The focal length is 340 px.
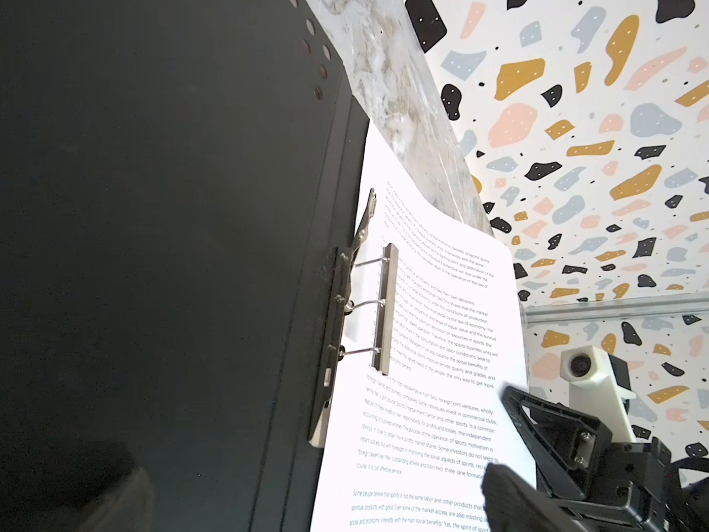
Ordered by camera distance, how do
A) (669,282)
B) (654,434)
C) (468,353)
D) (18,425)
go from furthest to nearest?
(669,282)
(654,434)
(468,353)
(18,425)

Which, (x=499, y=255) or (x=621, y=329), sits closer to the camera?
(x=499, y=255)

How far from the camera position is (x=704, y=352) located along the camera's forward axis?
2.280 ft

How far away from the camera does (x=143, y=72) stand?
0.10 m

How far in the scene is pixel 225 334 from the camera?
0.12m

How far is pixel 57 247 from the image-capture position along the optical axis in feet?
0.25

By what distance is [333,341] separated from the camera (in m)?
0.17

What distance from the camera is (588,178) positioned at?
54.7 cm

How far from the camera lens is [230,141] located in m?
0.13

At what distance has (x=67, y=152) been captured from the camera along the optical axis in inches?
3.27

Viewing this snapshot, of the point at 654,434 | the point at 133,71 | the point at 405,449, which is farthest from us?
the point at 654,434

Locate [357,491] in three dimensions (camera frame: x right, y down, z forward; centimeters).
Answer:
(0.1, 11.1, 17.1)

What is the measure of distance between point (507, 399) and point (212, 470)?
24.4 cm

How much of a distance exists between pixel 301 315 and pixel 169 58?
103mm

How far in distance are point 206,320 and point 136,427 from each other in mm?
36

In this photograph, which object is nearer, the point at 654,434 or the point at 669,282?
the point at 654,434

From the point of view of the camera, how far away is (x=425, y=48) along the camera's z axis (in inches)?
16.80

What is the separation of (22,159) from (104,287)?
3.3cm

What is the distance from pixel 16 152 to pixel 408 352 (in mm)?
217

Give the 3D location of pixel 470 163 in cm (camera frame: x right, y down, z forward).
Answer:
(16.8, -13.9, 54.6)

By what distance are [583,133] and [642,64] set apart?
8.3 cm

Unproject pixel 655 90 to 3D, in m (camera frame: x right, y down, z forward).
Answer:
(0.333, -0.181, 0.444)
